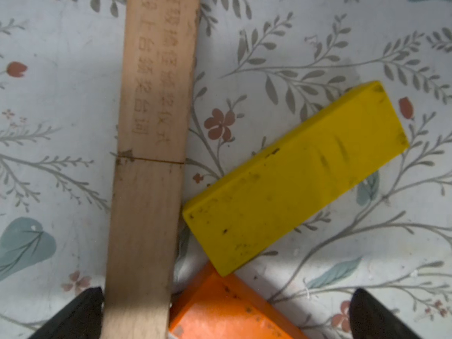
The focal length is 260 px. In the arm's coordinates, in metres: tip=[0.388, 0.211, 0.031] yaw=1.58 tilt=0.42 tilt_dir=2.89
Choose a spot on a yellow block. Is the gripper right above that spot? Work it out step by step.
Yellow block: at (297, 175)
Spot straight below the gripper: (228, 293)
Offset right in the image ~ 0.027 m
Offset up in the image ~ 0.045 m
Image right, in the arm's axes = (cos(yaw), sin(yaw)) = (cos(1.58), sin(1.58)) = (-0.009, 1.000)
Image up, in the arm's axes = (-sin(yaw), cos(yaw)) = (-1.000, -0.009)
Move = offset right * image right + offset up * image up = 0.027 * (-0.009, 1.000) + 0.045 * (-1.000, -0.009) = (-0.045, 0.027) m
Target = tip + move = (0.388, 0.211) + (-0.045, 0.027) = (0.343, 0.238) m
Length of the move = sqrt((-0.045)**2 + 0.027**2) = 0.052 m
Lined up (within 0.02 m)? 0.052 >= 0.02, so no
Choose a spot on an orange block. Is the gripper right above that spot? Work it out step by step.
Orange block: at (249, 336)
Spot straight below the gripper: (228, 293)
Offset right in the image ~ 0.010 m
Offset up in the image ~ -0.018 m
Image right, in the arm's axes = (cos(yaw), sin(yaw)) = (cos(1.58), sin(1.58)) = (-0.009, 1.000)
Image up, in the arm's axes = (-sin(yaw), cos(yaw)) = (-1.000, -0.009)
Move = offset right * image right + offset up * image up = 0.010 * (-0.009, 1.000) + (-0.018) * (-1.000, -0.009) = (0.018, 0.010) m
Target = tip + move = (0.388, 0.211) + (0.018, 0.010) = (0.406, 0.221) m
Length of the move = sqrt(0.018**2 + 0.010**2) = 0.021 m
Lined up (within 0.02 m)? 0.021 >= 0.02, so no
